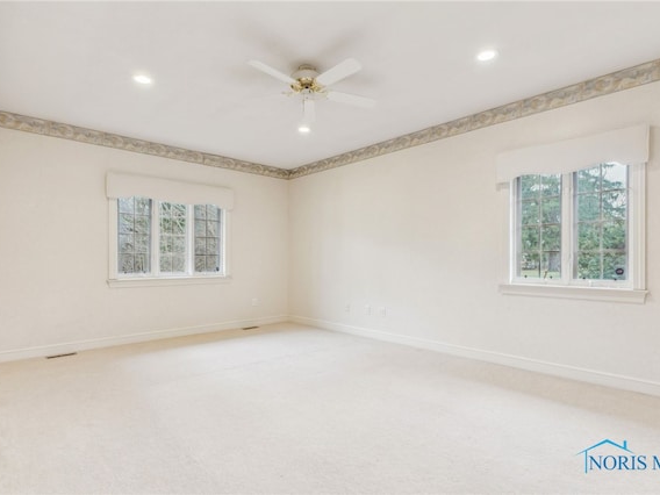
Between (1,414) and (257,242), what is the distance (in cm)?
393

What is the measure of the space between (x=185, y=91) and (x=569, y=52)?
3263 mm

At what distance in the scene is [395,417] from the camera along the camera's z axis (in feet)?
8.78

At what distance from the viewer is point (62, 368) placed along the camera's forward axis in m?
3.79

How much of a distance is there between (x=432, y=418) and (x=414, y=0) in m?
2.77

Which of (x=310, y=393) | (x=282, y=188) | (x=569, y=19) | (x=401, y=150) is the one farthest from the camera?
(x=282, y=188)

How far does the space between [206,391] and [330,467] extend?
153 cm

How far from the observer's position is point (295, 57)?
293cm

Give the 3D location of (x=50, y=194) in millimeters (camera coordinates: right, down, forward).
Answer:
(-3208, -606, 4356)

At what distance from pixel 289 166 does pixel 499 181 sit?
356 cm

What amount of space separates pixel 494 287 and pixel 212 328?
399 centimetres

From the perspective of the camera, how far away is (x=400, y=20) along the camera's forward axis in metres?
2.49

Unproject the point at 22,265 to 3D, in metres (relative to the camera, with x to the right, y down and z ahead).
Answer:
(-3.36, 0.20, 4.15)

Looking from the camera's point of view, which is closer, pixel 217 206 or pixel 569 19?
pixel 569 19

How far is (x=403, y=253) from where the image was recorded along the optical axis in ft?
15.9

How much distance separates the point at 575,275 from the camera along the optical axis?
350cm

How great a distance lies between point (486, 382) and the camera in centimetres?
338

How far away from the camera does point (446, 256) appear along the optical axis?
438 cm

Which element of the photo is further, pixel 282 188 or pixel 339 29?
pixel 282 188

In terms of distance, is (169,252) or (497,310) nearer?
(497,310)

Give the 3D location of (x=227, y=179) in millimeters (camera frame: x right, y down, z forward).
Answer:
(-1606, -1061, 5886)

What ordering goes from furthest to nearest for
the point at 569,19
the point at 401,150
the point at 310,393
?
the point at 401,150 → the point at 310,393 → the point at 569,19

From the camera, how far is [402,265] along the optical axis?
486 centimetres
